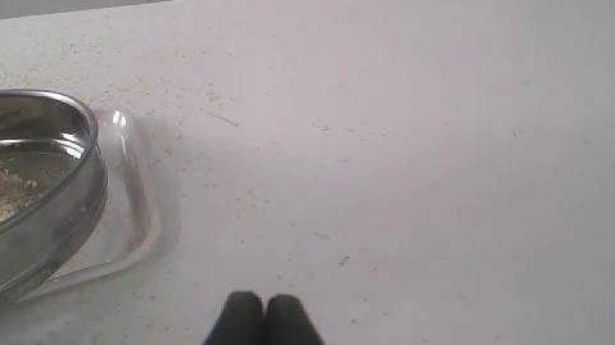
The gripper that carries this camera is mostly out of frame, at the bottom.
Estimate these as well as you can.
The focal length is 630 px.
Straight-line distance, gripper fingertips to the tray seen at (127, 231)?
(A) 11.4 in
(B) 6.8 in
A
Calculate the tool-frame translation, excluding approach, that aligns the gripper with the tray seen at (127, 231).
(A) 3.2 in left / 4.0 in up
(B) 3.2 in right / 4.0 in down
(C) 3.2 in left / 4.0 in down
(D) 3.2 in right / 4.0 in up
C
